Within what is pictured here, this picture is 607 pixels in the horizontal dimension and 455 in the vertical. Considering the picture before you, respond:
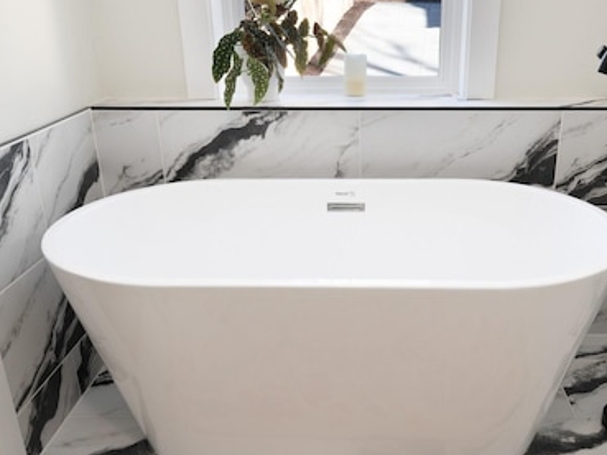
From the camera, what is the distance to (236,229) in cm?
218

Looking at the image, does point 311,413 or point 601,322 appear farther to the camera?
point 601,322

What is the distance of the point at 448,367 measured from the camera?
1426 mm

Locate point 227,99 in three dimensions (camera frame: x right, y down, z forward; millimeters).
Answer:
(-234, -404, 2114)

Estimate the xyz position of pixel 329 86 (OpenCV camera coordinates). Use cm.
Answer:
(10, -53, 246)

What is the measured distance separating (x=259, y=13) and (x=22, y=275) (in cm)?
111

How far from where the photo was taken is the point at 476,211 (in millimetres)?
2041

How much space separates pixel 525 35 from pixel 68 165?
1.51 meters

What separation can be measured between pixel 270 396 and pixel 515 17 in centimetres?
144

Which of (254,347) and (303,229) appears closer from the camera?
(254,347)

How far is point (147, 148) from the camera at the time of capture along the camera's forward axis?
7.42 feet

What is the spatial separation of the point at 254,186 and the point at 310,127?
0.90 feet

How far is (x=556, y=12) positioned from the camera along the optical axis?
2052 mm

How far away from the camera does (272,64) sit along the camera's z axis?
216 cm

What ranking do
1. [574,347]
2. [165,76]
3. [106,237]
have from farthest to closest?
1. [165,76]
2. [106,237]
3. [574,347]

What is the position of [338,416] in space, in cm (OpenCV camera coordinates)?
(8, 46, 155)

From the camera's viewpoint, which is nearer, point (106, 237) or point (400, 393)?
point (400, 393)

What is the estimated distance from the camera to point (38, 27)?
75.8 inches

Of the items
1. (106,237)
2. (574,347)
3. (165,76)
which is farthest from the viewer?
(165,76)

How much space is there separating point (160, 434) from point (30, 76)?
103cm

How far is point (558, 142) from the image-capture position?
2.07m

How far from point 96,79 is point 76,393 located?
1032mm

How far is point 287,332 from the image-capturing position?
4.70 feet
